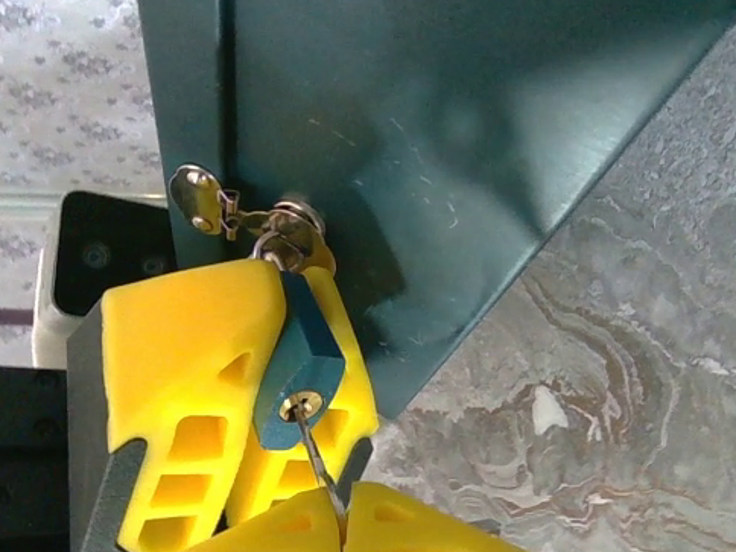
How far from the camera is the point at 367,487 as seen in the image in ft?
0.29

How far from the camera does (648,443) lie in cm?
17.6

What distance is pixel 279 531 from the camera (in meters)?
0.08

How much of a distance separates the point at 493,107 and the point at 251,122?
4.8 cm

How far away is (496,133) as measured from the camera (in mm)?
82

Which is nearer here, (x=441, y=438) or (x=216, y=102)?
(x=216, y=102)

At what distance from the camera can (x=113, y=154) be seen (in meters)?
0.73

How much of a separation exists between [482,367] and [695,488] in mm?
117

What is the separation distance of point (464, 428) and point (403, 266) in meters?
0.19

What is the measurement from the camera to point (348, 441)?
12.6cm

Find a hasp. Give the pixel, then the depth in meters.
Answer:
[213,203], 0.125 meters

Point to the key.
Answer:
(327, 481)

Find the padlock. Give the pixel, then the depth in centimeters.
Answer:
[303, 355], 9.9 centimeters

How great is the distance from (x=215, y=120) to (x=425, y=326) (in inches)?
2.33

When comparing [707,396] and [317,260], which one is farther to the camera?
[707,396]

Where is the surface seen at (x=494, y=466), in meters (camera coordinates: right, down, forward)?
(0.055, 0.083, 0.260)

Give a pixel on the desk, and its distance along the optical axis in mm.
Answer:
(669, 309), 169 mm

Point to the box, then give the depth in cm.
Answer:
(484, 99), 7.9 cm

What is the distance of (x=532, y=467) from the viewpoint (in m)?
0.23

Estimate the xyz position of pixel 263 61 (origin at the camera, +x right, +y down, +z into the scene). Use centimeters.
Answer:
(-1.7, -3.4, 9.5)

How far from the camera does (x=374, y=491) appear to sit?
87mm

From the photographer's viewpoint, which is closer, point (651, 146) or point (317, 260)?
point (317, 260)
